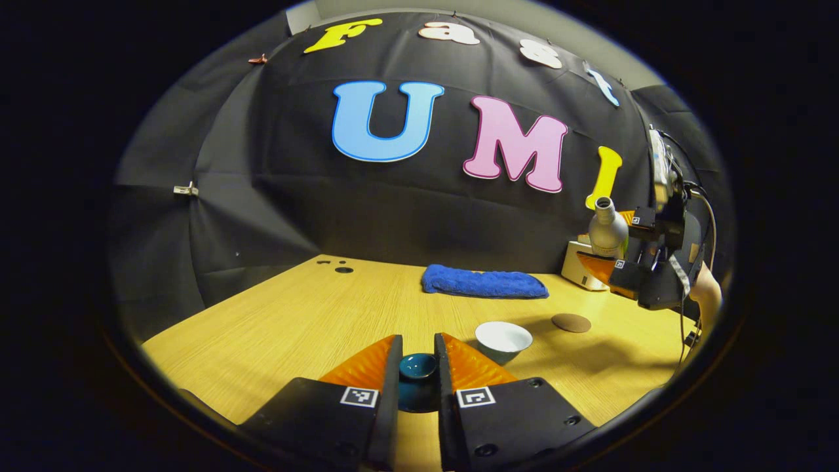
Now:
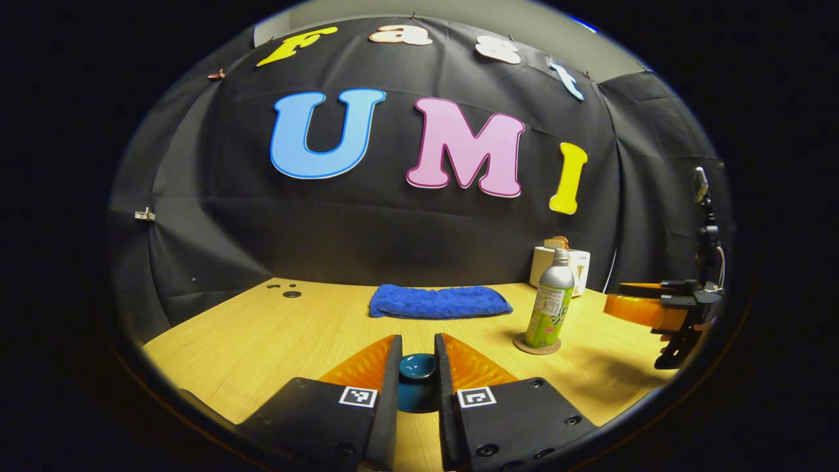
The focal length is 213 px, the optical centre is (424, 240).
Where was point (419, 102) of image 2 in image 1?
[475, 99]
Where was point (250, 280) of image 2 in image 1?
[298, 256]
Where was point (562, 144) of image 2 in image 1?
[600, 147]
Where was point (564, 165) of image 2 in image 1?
[601, 167]
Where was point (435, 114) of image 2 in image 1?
[489, 111]
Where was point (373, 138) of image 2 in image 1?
[433, 129]
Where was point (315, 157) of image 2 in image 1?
[378, 142]
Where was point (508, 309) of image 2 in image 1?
[546, 294]
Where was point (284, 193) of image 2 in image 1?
[342, 173]
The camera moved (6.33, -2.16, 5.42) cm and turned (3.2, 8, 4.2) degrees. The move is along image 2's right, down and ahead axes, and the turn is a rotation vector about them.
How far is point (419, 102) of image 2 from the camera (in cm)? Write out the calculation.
Match in image 1: (475, 99)
Lens distortion: too large to triangulate
Depth ≈ 51.8 cm
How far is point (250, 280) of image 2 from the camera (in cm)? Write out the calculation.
Match in image 1: (298, 256)
Lens distortion: too large to triangulate
Depth ≈ 53.9 cm
